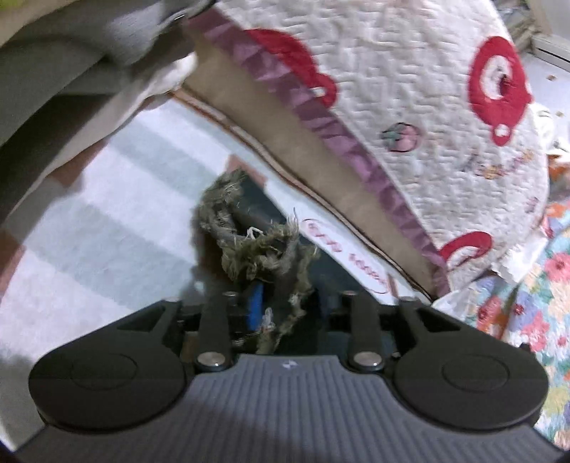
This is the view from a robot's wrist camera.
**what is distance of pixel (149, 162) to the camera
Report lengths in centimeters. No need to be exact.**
26

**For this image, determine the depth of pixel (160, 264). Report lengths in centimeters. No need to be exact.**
21

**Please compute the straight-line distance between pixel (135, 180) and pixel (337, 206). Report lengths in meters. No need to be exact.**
0.41

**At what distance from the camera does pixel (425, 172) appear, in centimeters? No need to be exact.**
49

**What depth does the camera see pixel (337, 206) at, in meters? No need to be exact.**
0.55

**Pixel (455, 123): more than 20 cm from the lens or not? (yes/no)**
Yes

